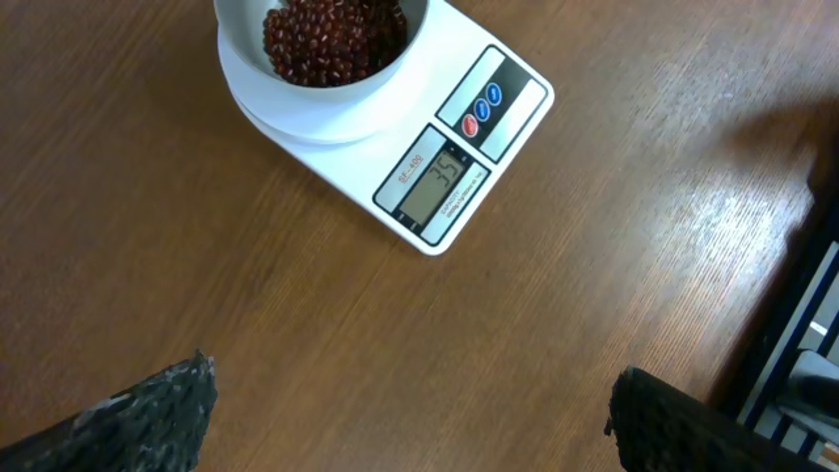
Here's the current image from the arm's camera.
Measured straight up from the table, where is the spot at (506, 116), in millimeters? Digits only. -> 18
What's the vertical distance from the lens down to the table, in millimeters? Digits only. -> 308
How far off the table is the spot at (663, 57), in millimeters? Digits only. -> 0
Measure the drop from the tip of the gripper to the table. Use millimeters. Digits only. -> 210
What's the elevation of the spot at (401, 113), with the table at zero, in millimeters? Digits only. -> 29
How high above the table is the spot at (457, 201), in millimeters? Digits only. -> 17
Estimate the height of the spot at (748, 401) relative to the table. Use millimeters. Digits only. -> 15
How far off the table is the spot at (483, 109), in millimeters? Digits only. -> 20
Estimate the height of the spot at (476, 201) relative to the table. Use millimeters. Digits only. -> 16
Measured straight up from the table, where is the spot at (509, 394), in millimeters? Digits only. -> 0
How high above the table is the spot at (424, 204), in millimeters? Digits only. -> 19
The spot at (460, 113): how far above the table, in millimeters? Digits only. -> 21
